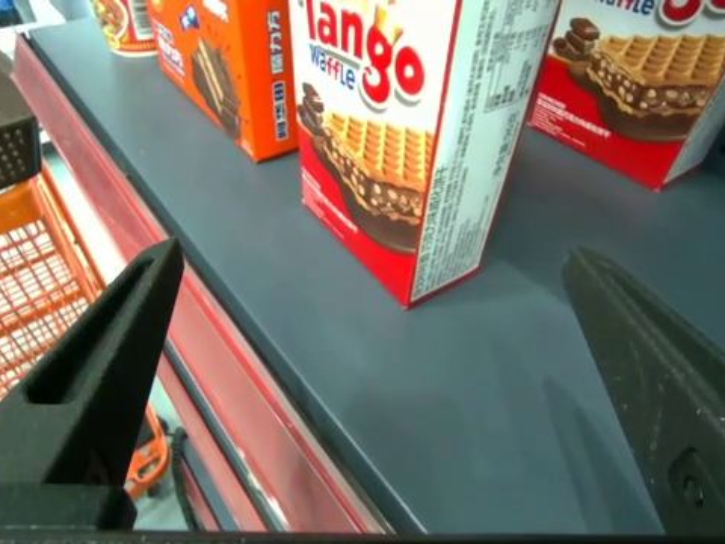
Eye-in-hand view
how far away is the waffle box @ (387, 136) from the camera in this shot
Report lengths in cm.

20.9 centimetres

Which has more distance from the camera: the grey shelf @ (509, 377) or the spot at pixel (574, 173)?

The spot at pixel (574, 173)

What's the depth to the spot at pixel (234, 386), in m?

0.230 metres

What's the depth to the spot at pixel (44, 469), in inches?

2.5 inches

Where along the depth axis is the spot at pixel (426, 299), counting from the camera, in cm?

25.2 centimetres

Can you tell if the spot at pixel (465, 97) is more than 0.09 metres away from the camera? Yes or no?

Yes

